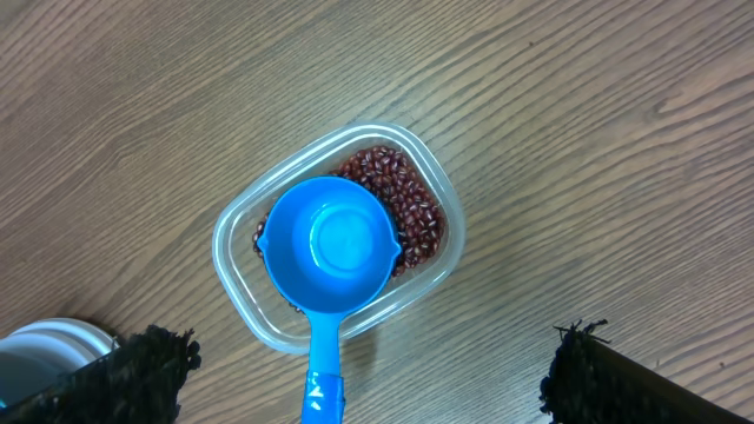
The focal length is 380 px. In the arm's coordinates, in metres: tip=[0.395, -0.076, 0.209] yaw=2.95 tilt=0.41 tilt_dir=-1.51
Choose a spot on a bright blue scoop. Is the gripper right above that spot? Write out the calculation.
Bright blue scoop: pixel (330, 240)
Where the gripper would land: (399, 260)
Gap right in the picture ≈ -0.050 m
Gap up in the picture ≈ 0.008 m
Picture right, in the arm's axes = (cos(yaw), sin(yaw)) = (cos(2.95), sin(2.95)) = (-0.982, 0.190)
Picture up, in the arm's axes = (-sin(yaw), cos(yaw)) = (-0.190, -0.982)
Move = gap right × picture right + gap up × picture up = -0.050 × (-0.982, 0.190) + 0.008 × (-0.190, -0.982) = (0.048, -0.017) m
Target = tip + move = (0.395, -0.076) + (0.048, -0.017) = (0.443, -0.093) m
Length of the move = √(0.048² + (-0.017)²) = 0.051 m
Lined up (within 0.02 m)? 0.051 ≥ 0.02, so no
